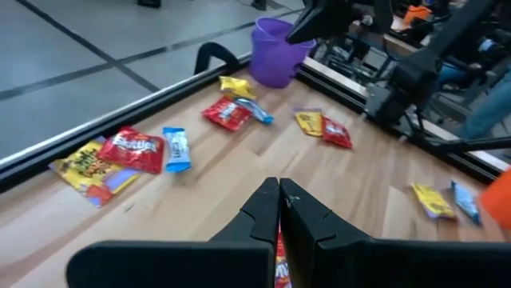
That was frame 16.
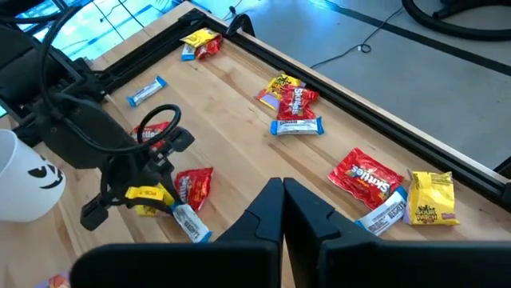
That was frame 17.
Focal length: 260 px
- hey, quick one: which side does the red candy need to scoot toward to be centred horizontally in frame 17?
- Left.
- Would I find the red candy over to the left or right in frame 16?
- Left.
